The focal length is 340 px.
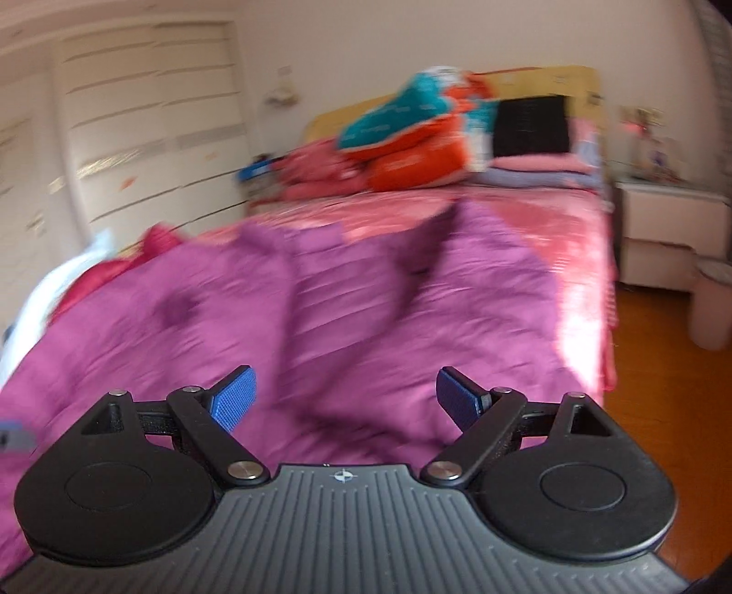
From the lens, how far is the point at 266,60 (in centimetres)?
218.5

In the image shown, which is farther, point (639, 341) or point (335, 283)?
point (639, 341)

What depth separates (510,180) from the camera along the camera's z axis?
116.6cm

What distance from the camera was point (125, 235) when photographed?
6.426 ft

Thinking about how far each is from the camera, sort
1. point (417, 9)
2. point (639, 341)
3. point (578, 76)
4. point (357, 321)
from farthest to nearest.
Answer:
point (417, 9), point (578, 76), point (639, 341), point (357, 321)

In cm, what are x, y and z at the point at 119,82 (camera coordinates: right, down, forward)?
(-171.6, -154.8, 165.1)

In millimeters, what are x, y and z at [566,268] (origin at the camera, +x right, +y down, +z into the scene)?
(350, -45, 487)

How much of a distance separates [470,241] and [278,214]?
1277 millimetres

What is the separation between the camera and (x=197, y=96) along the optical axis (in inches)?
85.28

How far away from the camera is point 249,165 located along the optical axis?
2649 mm

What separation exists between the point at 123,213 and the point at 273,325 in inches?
87.97

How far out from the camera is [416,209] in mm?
1042

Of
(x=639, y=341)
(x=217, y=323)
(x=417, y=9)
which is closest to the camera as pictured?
(x=217, y=323)

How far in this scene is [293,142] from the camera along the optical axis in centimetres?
241.2

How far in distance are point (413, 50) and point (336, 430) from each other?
2009mm

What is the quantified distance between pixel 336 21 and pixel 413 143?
1.323m

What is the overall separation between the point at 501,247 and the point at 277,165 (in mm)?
2367

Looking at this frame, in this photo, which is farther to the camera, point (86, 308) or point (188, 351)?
point (86, 308)

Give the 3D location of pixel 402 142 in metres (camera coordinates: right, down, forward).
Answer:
(0.187, -0.616, 1.264)

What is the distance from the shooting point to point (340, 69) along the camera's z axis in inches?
73.83

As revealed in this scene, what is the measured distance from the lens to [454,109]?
43.63 inches

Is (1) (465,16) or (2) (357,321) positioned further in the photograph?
(1) (465,16)

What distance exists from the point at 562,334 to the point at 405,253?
29.0cm
